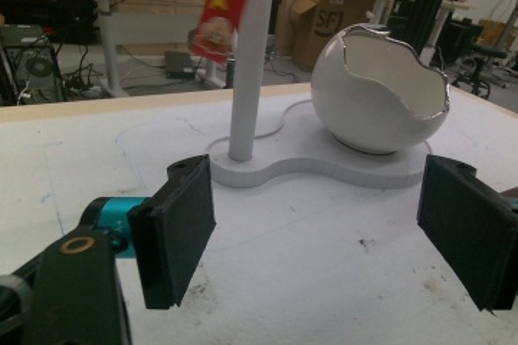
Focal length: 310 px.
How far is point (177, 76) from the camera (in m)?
2.06
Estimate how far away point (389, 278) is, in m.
0.21
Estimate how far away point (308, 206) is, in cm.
25.3
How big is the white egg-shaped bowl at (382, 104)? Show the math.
True span ~ 12.2 cm
Edges: (323, 52), (428, 136)
Apparent span = sqrt((428 - 323)**2 + (136 - 52)**2) = 134 px
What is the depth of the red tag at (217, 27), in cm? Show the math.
True span ~ 1.9 cm
Edges: (199, 22), (232, 31)
Apparent span = sqrt((232 - 199)**2 + (31 - 22)**2) = 34 px
Depth = focal length * true span / apparent span = 310 * 1.9 / 34 = 17.3 cm
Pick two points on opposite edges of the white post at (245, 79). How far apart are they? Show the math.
True span ~ 1.9 cm
Edges: (235, 78), (261, 81)
Apparent span = sqrt((261 - 235)**2 + (81 - 78)**2) = 26 px
